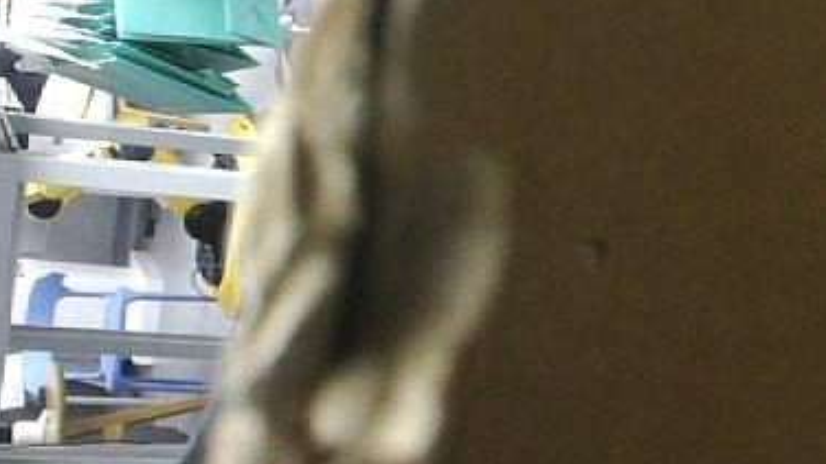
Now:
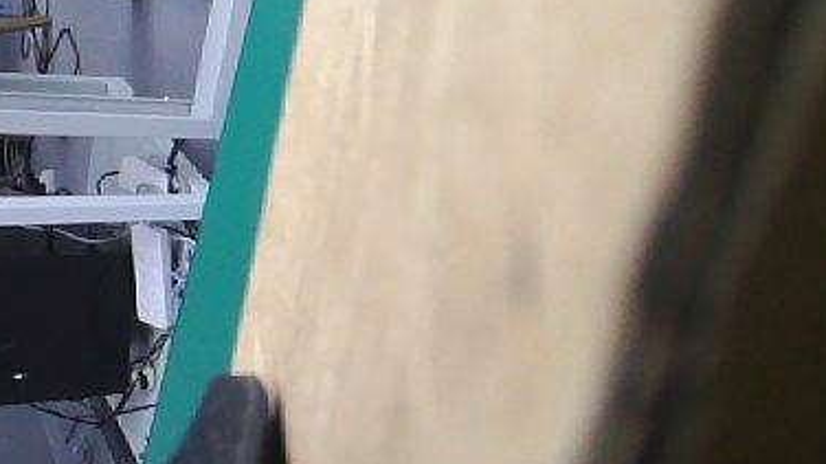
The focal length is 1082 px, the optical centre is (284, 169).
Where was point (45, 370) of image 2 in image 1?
out of view
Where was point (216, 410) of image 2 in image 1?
on the gripper
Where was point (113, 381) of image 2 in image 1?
out of view
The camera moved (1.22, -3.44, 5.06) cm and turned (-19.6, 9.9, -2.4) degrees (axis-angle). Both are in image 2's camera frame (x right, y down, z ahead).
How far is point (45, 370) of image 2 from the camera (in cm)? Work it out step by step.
In image 1: out of view, so can't triangulate
Estimated depth ≈ 292.0 cm
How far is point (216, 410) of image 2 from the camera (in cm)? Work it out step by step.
In image 1: it moves with the camera, so can't triangulate
Estimated depth ≈ 10.6 cm
